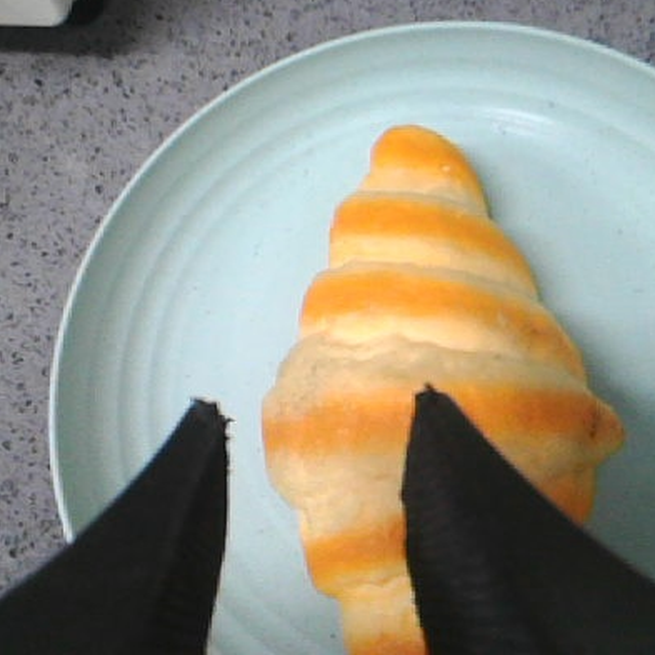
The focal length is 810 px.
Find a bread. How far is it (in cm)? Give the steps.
Position in the image: (425, 297)
Opposite edges: (269, 471), (546, 308)
Span in pixels = sqrt((546 - 269)^2 + (471 - 308)^2) = 321 px
Physical span ≈ 7.4 cm
Depth = focal length * physical span / span in pixels = 810 * 7.4 / 321 = 18.7 cm
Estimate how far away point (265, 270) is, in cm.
24.4
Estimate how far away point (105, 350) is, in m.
0.23
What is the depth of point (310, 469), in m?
0.17
